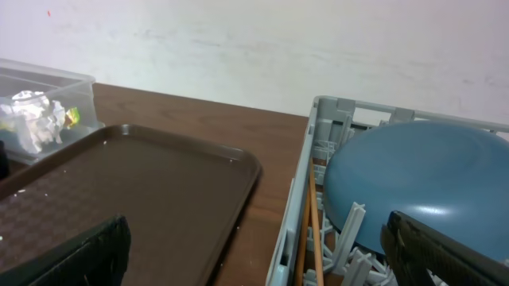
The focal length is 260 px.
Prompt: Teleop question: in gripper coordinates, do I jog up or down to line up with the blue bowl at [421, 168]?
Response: Down.

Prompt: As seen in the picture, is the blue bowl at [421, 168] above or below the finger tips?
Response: Above.

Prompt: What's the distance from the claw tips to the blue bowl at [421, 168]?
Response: About 22.4 centimetres.

